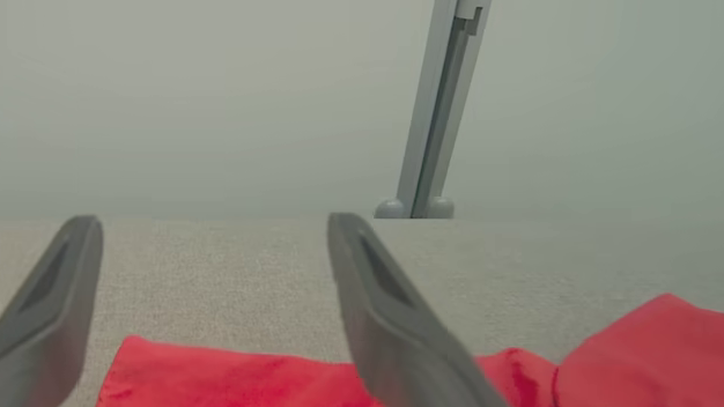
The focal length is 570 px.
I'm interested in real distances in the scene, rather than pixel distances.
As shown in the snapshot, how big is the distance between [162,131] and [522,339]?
0.499 metres

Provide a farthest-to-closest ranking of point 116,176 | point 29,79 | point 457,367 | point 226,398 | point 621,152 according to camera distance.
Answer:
point 621,152
point 116,176
point 29,79
point 226,398
point 457,367

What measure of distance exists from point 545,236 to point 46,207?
0.585m

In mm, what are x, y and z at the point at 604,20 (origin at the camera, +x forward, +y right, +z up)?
(806, 304, 236)

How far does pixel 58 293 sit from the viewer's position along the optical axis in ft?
0.249

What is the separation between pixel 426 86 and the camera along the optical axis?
78.3 cm

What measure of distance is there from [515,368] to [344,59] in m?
0.512

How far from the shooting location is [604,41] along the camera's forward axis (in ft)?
2.693

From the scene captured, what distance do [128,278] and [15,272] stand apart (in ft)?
0.266

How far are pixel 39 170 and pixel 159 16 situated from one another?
0.252 metres

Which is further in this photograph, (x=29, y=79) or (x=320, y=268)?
(x=29, y=79)

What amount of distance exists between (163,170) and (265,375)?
0.513 metres

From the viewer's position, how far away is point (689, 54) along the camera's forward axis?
2.834ft

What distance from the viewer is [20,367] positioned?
64 mm

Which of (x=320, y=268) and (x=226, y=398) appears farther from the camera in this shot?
(x=320, y=268)

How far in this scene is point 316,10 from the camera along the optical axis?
0.687 m

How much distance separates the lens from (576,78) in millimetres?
838

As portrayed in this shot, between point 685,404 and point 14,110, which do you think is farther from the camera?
point 14,110

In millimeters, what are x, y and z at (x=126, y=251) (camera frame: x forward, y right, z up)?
(404, -175, -37)

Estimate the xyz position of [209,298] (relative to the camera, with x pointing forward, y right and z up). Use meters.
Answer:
(0.362, -0.098, -0.063)

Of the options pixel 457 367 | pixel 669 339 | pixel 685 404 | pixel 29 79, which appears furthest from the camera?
pixel 29 79

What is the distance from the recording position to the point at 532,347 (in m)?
0.368

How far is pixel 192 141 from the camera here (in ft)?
2.334
